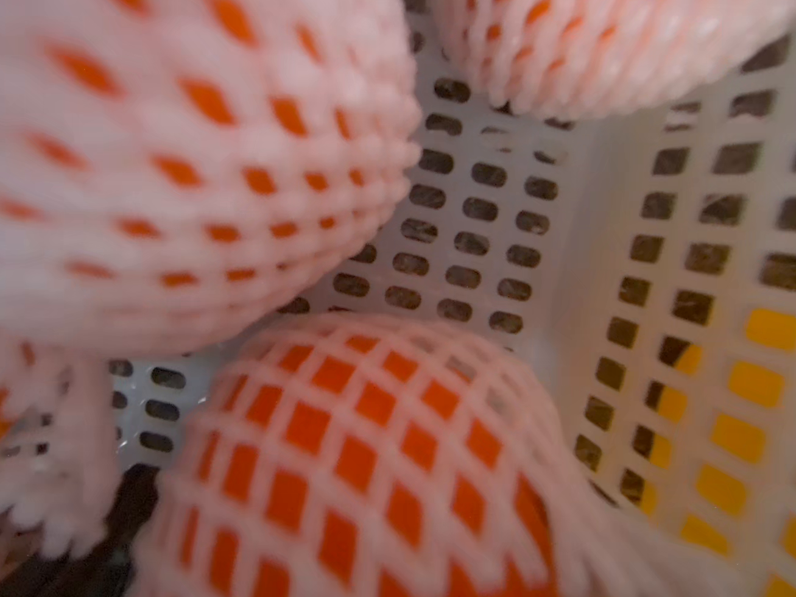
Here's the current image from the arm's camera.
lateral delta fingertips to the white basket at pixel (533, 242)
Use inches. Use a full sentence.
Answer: In the left-right direction, the white basket at pixel (533, 242) is displaced from the claw by 2.2 inches right.
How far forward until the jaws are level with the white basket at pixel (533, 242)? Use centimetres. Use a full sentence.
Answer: The white basket at pixel (533, 242) lies ahead of the gripper tips, along the gripper axis, by 4.7 centimetres.
